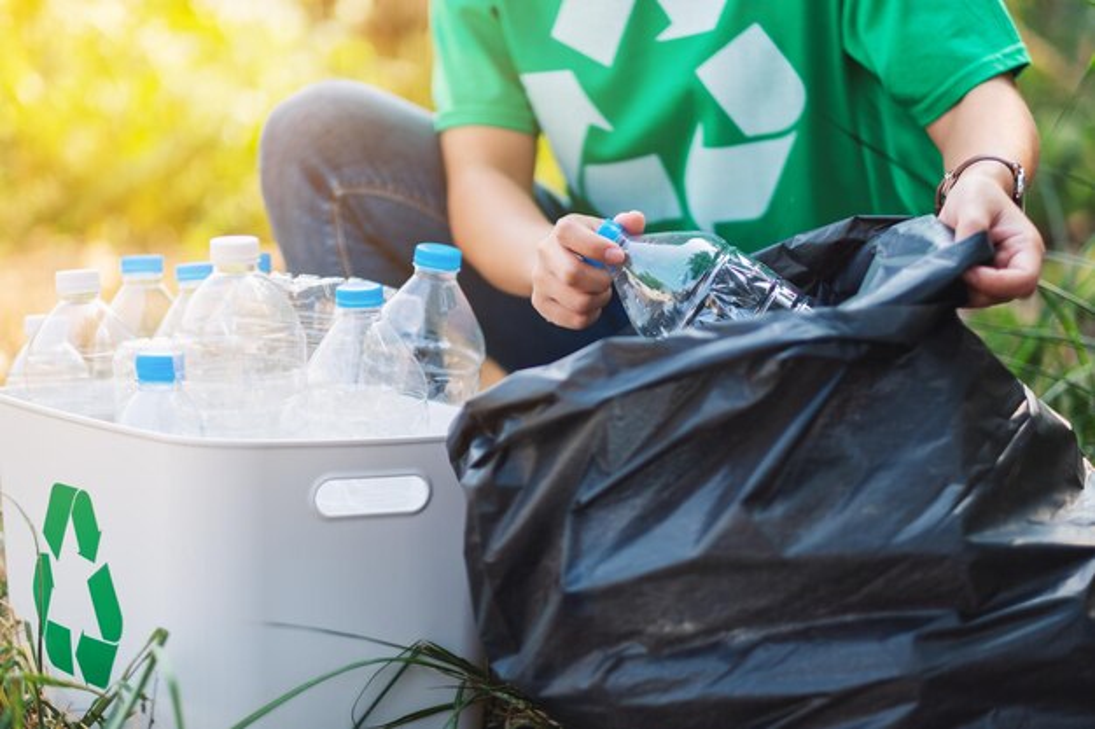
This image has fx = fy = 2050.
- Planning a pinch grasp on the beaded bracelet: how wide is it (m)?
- 0.06 meters.
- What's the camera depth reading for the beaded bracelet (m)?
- 1.52 meters.
